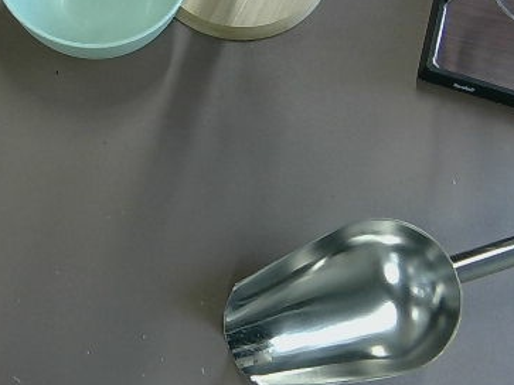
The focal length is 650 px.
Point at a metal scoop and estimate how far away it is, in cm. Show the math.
Position in the image: (361, 306)
Opposite edges: (394, 219), (429, 360)
Size in the image = sqrt((429 - 394)^2 + (360 - 219)^2) = 145 px
Real size: about 8.9 cm
Distance from the camera = focal length * real size / size in the image = 650 * 8.9 / 145 = 39.9 cm
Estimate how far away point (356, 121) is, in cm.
48.5
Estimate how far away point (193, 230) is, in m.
0.452
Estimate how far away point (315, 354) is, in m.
0.412
